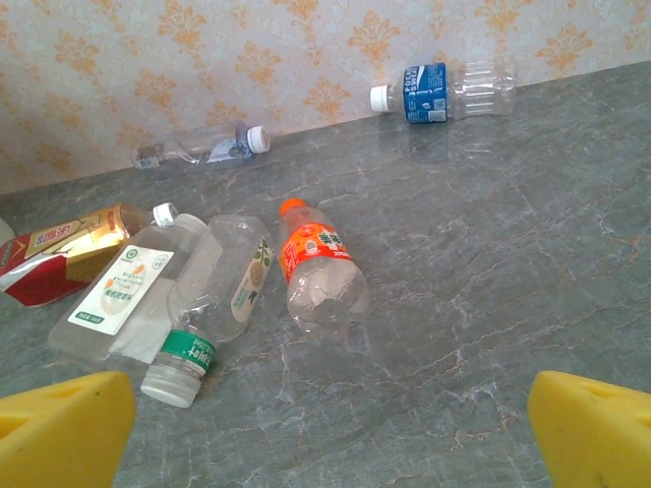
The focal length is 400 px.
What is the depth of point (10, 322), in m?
0.432
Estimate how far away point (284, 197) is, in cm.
45.9
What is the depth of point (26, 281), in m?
0.394
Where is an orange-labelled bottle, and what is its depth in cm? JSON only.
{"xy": [320, 266], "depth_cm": 30.3}
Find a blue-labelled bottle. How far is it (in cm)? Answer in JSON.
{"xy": [439, 81], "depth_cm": 43.6}
